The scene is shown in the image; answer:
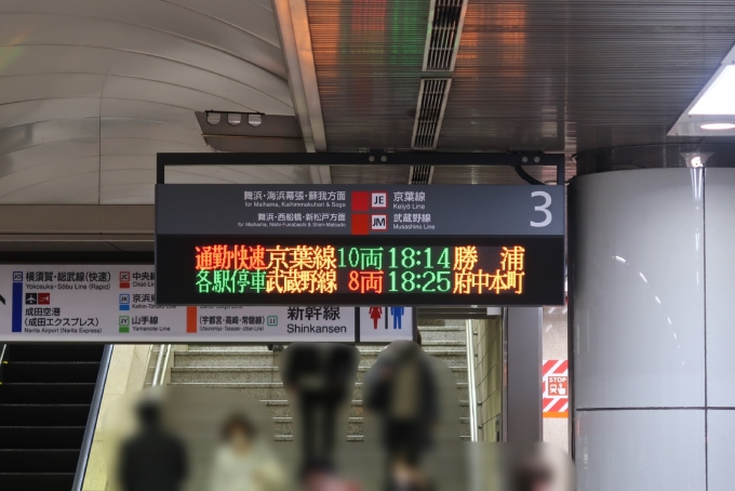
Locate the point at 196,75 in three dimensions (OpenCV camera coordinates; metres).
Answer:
(-1.04, -1.04, 13.16)

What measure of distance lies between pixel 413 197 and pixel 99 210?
19.0 ft

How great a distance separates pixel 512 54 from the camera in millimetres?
9445

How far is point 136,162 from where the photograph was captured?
1577cm

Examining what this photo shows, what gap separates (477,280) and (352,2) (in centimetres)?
354

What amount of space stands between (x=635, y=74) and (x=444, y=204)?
1736 mm

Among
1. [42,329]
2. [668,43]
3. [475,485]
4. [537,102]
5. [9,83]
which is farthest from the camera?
[42,329]

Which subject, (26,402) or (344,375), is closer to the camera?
(344,375)

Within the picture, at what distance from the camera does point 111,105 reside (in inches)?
555

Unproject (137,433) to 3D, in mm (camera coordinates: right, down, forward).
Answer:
(-596, 487, 5610)

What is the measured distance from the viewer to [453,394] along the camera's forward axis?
20.2ft

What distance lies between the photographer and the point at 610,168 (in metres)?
12.4

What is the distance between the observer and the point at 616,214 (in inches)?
474

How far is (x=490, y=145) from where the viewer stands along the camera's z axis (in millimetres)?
12397

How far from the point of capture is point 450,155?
1201 cm

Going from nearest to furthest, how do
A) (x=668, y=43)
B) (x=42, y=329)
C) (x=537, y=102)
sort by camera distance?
(x=668, y=43), (x=537, y=102), (x=42, y=329)

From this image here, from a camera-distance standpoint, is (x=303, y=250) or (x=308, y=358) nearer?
(x=308, y=358)

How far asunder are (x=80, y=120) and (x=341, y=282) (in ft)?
11.8

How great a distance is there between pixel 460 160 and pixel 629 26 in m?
3.21

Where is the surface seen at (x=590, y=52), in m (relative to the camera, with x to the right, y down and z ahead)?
(0.98, -0.84, 9.45)

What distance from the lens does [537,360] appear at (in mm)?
21938

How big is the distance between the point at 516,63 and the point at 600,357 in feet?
8.88
